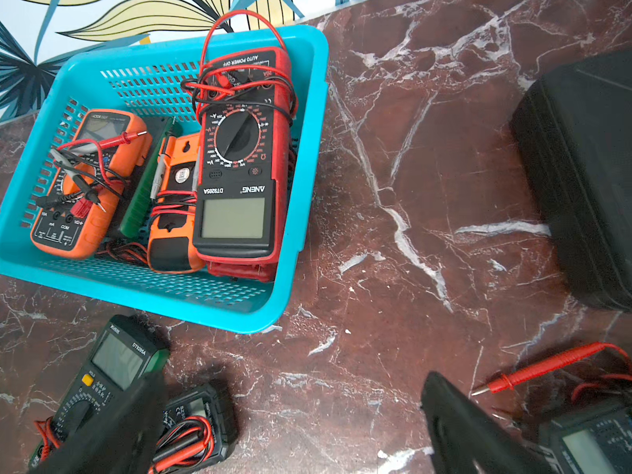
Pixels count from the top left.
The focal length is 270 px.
Find the depth of the spot at pixel (x=398, y=264). I need it in centimeters. Tell me briefly.
=> The depth is 28.7 centimeters.
between the spot at pixel (x=199, y=307) and the spot at pixel (x=75, y=415) which is further from camera
Tell me briefly.
=> The spot at pixel (x=75, y=415).
Estimate the camera's range to the spot at pixel (x=503, y=35). I need it in centimeters. Tell me briefly.
=> Its depth is about 33.0 centimeters.
Give the depth of the spot at pixel (x=177, y=187) relative to the camera. I need it in centimeters. Tell me briefly.
=> It's roughly 30.7 centimeters from the lens.
Distance of the spot at pixel (x=9, y=359) from the lens, in centimeters? Tell me briefly.
=> Maybe 33.9 centimeters.
camera to the spot at pixel (x=154, y=133) distance pls
I need it in centimeters. Tell me briefly.
=> 34.5 centimeters or so.
Tell me the distance between the spot at pixel (x=199, y=307) and the spot at pixel (x=9, y=359). I need it in centimeters. Tell me briefly.
=> Estimated: 39.5 centimeters.
